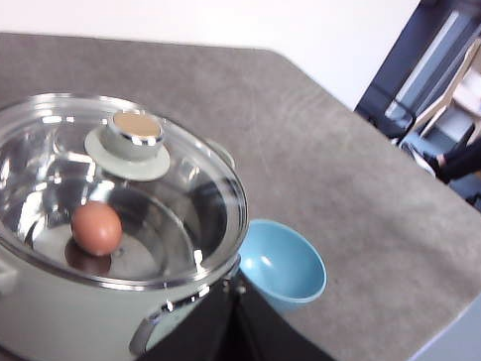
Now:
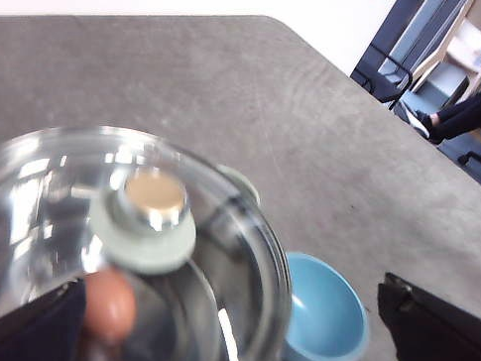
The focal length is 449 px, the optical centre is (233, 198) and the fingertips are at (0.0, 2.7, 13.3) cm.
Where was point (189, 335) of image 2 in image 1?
[165, 263]
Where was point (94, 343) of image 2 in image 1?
[87, 256]
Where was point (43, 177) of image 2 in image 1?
[55, 130]
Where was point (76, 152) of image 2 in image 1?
[82, 113]
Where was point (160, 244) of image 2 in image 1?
[140, 164]
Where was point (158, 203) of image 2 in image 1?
[139, 132]
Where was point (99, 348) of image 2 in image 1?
[91, 260]
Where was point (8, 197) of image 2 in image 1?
[26, 140]
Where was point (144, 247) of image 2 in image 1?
[127, 164]
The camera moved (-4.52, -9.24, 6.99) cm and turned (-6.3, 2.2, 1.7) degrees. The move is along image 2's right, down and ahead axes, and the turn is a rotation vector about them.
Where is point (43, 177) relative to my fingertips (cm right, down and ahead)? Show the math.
Same point in image 1: (55, 130)
Lens distortion: small
With the camera's turn undone = (55, 130) rotated by (6.3, -2.2, -1.7) degrees = (28, 83)
Disparity in y = 83 - 177 = -94 px
Pixels from centre = 83 - 198 = -115 px
Depth = (focal length × move down - pixels from centre × move ahead) / disparity = (449 × (-9.24) - (-115) × 6.99) / (-94) = (-4148.76 - (-803.85)) / (-94) = -3344.91 / (-94) = 35.6 cm
Right of the camera = (x - centre x) × depth / focal length = (43 - 233) × 35.6 / 449 = -15.1 cm
Down from the camera = (y - centre y) × depth / focal length = (177 - 198) × 35.6 / 449 = -1.7 cm
From the fingertips = (right, down, depth) - fingertips = (-15.1, -1.7, 35.6) - (0.0, 2.7, 13.3) = (-15.1, -4.4, 22.3) cm
Is that point where the fingertips would close? no
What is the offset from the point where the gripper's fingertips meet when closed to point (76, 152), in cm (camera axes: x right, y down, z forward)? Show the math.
Same point in image 1: (82, 113)
Lens distortion: small
With the camera's turn undone = (82, 113) rotated by (6.3, -2.2, -1.7) degrees = (55, 64)
Disparity in y = 64 - 152 = -88 px
Pixels from centre = 64 - 198 = -134 px
Depth = (focal length × move down - pixels from centre × move ahead) / disparity = (449 × (-9.24) - (-134) × 6.99) / (-88) = (-4148.76 - (-936.66)) / (-88) = -3212.1 / (-88) = 36.5 cm
Right of the camera = (x - centre x) × depth / focal length = (76 - 233) × 36.5 / 449 = -12.8 cm
Down from the camera = (y - centre y) × depth / focal length = (152 - 198) × 36.5 / 449 = -3.7 cm
From the fingertips = (right, down, depth) - fingertips = (-12.8, -3.7, 36.5) - (0.0, 2.7, 13.3) = (-12.8, -6.4, 23.2) cm
Is that point where the fingertips would close? no
